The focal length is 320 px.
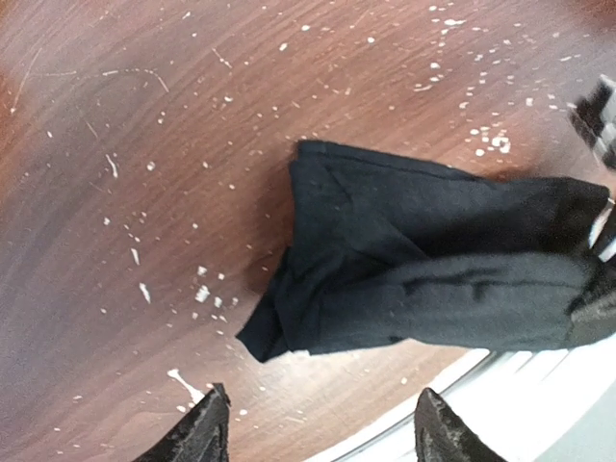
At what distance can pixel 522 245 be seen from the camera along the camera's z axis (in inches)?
6.75

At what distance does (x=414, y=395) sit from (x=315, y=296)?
0.100 m

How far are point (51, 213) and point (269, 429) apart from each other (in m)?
0.206

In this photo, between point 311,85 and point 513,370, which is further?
point 513,370

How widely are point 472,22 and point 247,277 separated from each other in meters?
0.223

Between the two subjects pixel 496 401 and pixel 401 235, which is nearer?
pixel 401 235

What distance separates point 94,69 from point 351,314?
0.223 metres

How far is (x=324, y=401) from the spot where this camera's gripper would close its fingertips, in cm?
10.7

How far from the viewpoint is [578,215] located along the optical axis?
0.545ft

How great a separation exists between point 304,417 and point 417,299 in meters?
0.109

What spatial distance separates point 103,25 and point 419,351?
306 mm

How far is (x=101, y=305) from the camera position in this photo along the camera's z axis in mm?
174

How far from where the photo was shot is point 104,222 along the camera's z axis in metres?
0.170

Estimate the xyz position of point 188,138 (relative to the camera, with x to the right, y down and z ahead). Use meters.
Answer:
(-0.073, -0.058, 0.169)

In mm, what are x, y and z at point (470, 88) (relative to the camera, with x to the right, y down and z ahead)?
(97, -96, 174)

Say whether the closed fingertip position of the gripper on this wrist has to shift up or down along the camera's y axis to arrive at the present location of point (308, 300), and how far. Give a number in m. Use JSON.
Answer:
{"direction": "up", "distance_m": 0.020}

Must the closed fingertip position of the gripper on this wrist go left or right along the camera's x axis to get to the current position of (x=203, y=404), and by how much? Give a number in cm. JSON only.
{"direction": "left", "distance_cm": 3.3}

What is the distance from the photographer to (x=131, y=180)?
169 millimetres

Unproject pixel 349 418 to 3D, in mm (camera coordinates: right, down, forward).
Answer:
(21, 117, 190)

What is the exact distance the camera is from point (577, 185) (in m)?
0.168

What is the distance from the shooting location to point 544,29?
172mm

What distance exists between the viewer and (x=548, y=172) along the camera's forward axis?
0.183 metres

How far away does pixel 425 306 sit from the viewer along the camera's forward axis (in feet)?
0.498

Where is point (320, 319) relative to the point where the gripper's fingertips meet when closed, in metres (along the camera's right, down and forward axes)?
(0.001, -0.011, 0.072)
